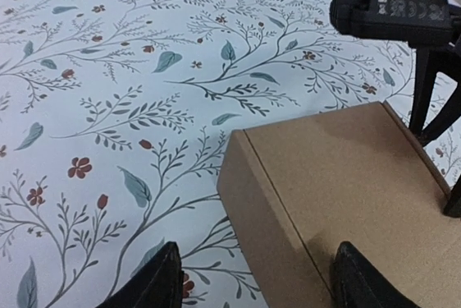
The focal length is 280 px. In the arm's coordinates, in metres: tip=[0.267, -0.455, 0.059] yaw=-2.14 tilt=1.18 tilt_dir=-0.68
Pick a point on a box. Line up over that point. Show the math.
Box: at (312, 183)
Spot straight below the gripper: (230, 279)
Gap right in the picture ≈ 0.024 m
Gap up in the picture ≈ 0.034 m
Picture right, in the arm's axes = (cos(yaw), sin(yaw)) = (cos(-2.14), sin(-2.14)) = (-0.539, -0.842)
Picture up, in the arm's axes = (-sin(yaw), cos(yaw)) = (0.842, -0.539)
Move = gap right · picture right + gap up · picture up = 0.024 · (-0.539, -0.842) + 0.034 · (0.842, -0.539) = (0.016, -0.039) m
Target = tip + move = (0.267, -0.455) + (0.016, -0.039) = (0.283, -0.494) m
Distance to move = √(0.016² + (-0.039)²) = 0.042 m
Lined up to begin with (within 0.02 m)? 0.042 ≥ 0.02, so no
